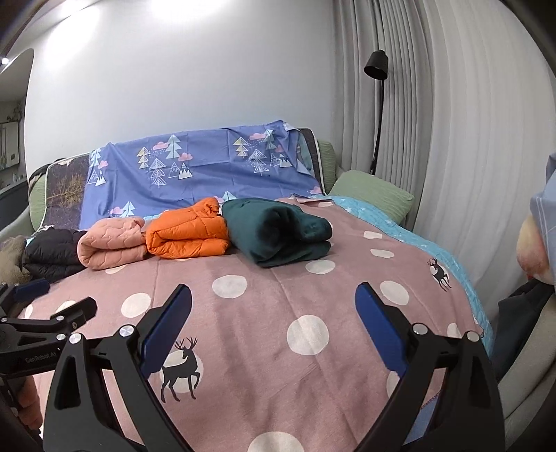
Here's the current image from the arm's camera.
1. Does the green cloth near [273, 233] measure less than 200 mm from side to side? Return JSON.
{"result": true}
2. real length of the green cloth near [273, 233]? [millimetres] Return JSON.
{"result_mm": 229}
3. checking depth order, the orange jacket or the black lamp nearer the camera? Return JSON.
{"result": "orange jacket"}
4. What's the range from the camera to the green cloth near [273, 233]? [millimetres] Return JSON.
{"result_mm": 393}
